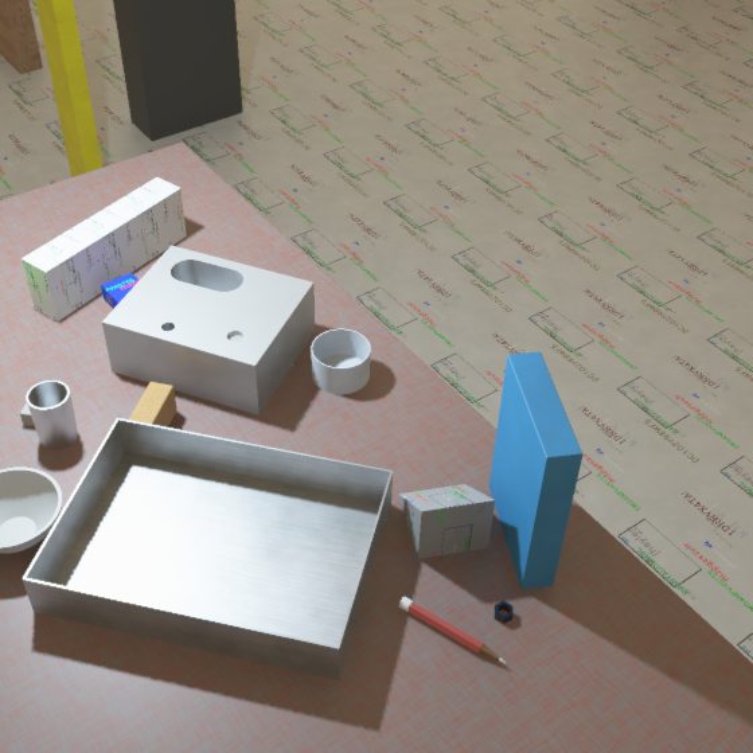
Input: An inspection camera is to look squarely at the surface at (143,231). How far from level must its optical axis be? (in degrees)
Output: 0 deg
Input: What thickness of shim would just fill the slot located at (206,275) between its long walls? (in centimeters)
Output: 4.1cm
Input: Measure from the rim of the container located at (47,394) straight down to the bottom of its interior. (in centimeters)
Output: 5.5cm
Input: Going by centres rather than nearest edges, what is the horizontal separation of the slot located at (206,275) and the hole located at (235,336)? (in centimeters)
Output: 11.0cm
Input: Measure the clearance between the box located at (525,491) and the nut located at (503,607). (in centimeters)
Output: 2.5cm
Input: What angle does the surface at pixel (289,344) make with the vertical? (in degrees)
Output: 0 deg
